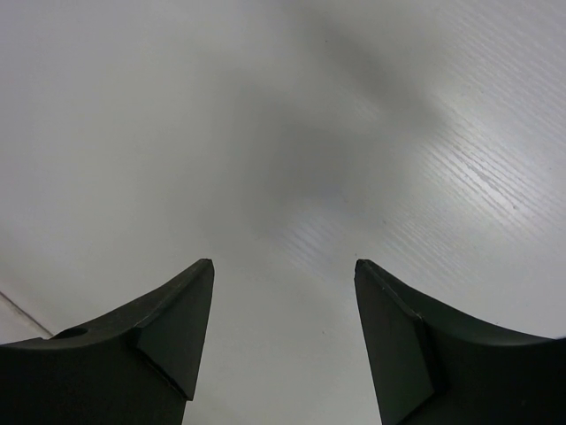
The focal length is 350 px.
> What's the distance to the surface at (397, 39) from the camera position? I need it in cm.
around 20.5 cm
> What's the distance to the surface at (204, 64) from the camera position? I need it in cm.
around 24.1 cm
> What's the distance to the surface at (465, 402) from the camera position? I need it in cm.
around 6.1 cm
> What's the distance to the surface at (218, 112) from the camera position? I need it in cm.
around 24.9 cm
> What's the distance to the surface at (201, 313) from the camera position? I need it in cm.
around 12.8 cm
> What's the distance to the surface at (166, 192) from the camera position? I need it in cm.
around 28.3 cm
